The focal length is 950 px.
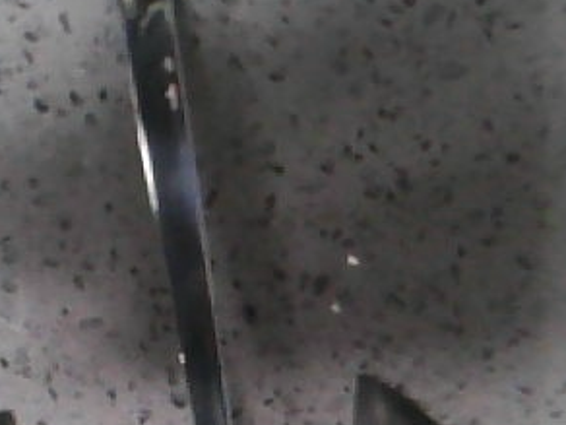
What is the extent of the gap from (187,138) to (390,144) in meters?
0.03

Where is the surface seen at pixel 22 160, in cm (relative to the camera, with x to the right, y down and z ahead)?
(-4.1, -0.8, 14.7)

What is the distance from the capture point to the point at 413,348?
0.17 metres

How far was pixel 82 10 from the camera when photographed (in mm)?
144

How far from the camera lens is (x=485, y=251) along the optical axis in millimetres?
165

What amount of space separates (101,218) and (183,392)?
0.03 metres

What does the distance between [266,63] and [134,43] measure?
0.02 metres

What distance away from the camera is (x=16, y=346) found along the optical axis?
15.3cm

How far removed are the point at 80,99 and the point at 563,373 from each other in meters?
0.10

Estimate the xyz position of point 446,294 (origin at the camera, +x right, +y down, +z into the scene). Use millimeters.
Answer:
(27, 14, 165)

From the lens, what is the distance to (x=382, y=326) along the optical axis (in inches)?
6.47

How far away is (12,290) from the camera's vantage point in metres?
0.15

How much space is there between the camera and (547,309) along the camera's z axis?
16.9 cm

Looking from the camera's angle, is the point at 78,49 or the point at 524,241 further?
the point at 524,241

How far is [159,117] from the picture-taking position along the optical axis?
0.15 metres

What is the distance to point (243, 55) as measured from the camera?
0.15 m

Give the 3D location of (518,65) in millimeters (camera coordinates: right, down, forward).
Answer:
(37, -23, 158)

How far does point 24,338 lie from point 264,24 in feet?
0.21
